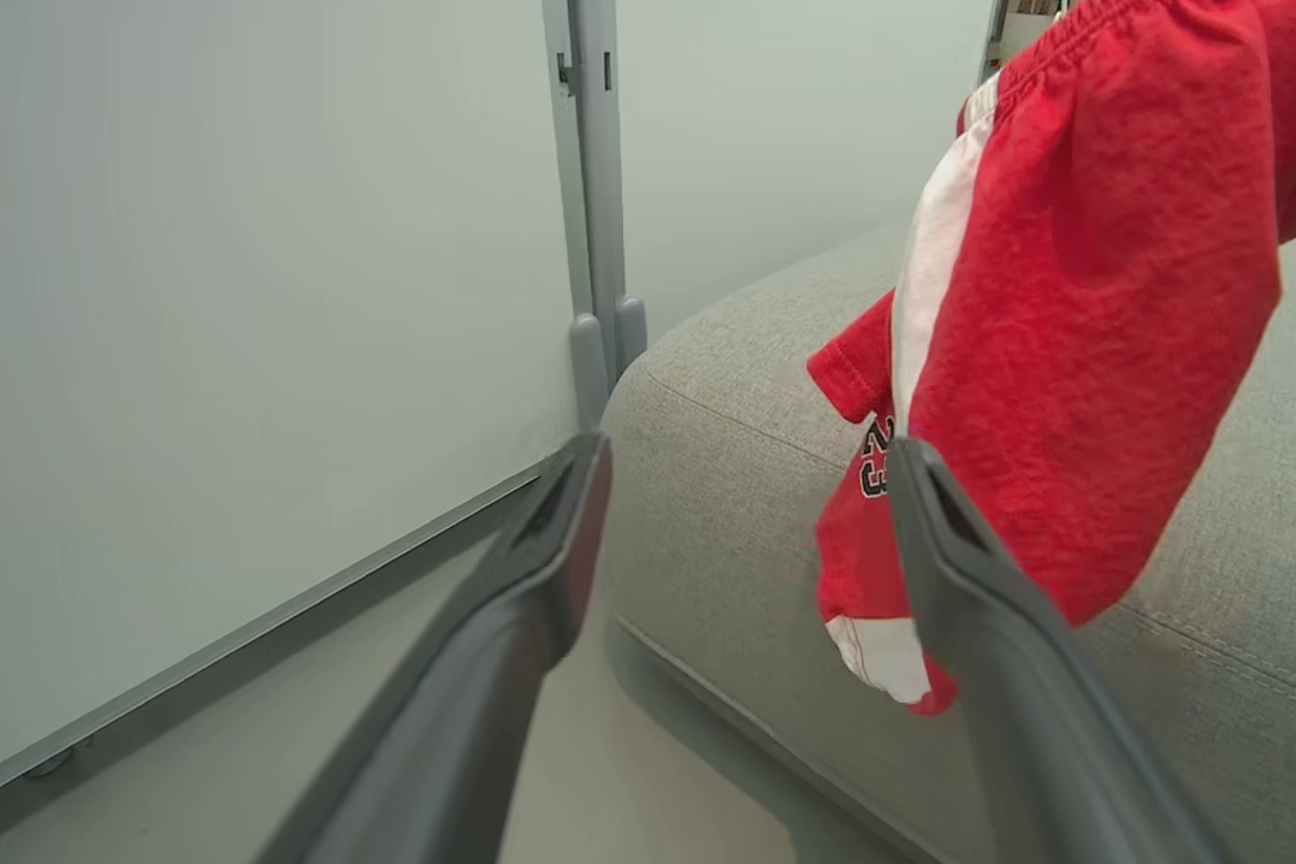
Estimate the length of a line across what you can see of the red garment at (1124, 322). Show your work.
Actual size ≈ 10.0 cm
Edge pixels: (923, 200), (1234, 389)
Apparent size = √((1234 - 923)² + (389 - 200)²) = 364 px
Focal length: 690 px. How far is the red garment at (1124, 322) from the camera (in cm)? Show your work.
Depth = focal length · actual size / apparent size = 690 · 10.0 / 364 = 19.0 cm
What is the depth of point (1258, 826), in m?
0.288
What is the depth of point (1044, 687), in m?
0.067
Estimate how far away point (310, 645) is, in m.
0.667
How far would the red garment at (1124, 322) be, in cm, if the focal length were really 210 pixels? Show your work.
Depth = focal length · actual size / apparent size = 210 · 10.0 / 364 = 5.8 cm
